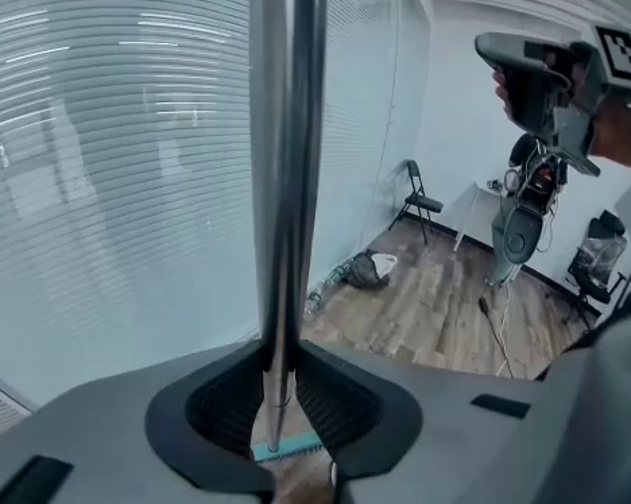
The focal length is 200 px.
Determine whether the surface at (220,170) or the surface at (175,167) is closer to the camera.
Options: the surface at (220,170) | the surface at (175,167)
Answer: the surface at (175,167)
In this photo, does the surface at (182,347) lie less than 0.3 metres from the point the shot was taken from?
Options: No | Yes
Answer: No
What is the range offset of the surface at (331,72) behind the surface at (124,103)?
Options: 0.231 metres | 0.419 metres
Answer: 0.419 metres
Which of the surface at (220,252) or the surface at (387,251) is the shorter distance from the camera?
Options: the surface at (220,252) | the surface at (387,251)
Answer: the surface at (220,252)
